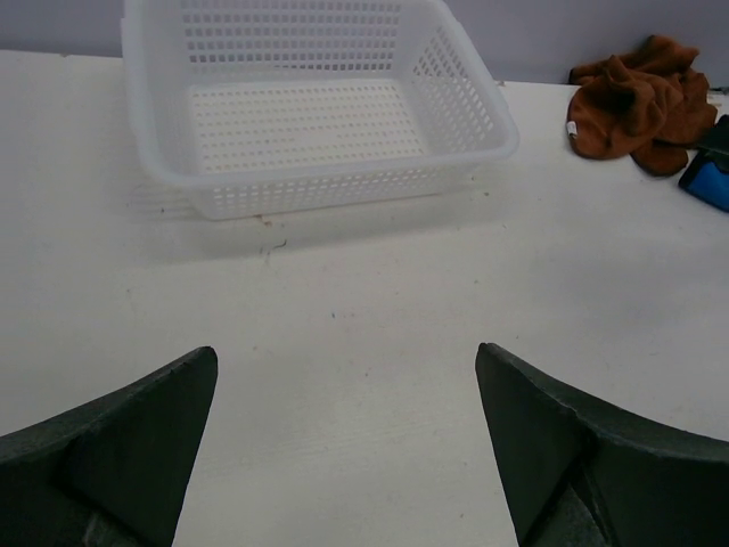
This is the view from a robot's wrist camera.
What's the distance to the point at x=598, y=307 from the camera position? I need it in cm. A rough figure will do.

~49 cm.

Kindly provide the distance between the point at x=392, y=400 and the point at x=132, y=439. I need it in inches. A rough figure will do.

~13 in.

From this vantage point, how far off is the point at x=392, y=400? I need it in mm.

~395 mm.

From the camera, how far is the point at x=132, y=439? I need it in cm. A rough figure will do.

~9 cm.

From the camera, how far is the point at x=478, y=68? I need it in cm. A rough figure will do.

~48 cm.

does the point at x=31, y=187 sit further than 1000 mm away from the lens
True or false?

False.

